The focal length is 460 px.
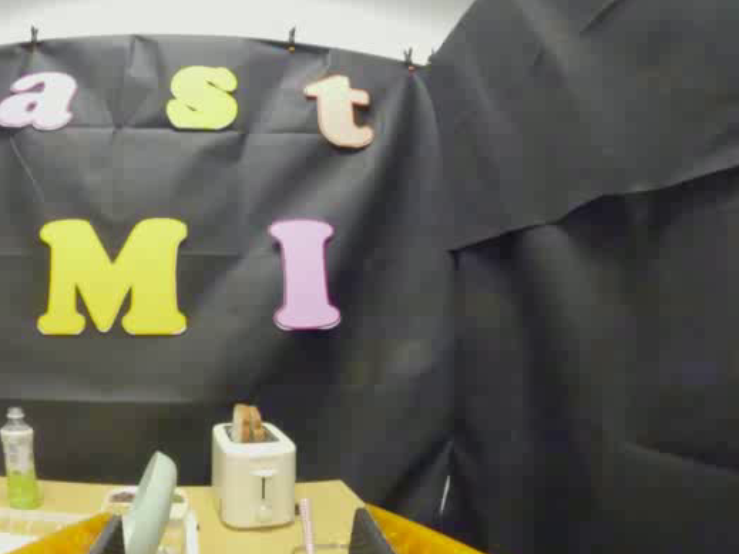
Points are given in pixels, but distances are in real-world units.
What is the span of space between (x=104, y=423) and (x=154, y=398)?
136 millimetres

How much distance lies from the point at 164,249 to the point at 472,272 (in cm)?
77.1

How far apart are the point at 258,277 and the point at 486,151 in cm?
69.0

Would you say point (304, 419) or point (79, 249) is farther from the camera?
point (304, 419)

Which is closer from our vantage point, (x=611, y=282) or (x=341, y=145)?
(x=611, y=282)

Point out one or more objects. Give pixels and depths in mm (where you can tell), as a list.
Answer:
- pink-handled spoon (308, 533)
- green bottle (19, 462): 547 mm
- white toaster (255, 473): 641 mm
- pale green plate (148, 509)

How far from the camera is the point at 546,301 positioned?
922 mm

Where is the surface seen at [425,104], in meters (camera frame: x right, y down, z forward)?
(0.214, -0.637, 1.389)

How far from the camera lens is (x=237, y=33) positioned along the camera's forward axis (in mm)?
1197

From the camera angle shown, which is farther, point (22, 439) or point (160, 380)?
point (160, 380)

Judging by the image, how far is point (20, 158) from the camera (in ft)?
2.816

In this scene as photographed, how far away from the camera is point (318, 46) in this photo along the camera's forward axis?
4.271 feet

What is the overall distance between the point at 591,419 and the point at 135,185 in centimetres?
113.9

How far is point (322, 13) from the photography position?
1.334 metres

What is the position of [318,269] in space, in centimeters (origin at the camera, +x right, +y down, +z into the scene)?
(-12.6, -2.0, 113.6)

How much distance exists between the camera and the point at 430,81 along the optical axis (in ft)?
4.534

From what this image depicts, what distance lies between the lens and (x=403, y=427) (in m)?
1.140

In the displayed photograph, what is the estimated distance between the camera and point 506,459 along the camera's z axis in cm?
94.5
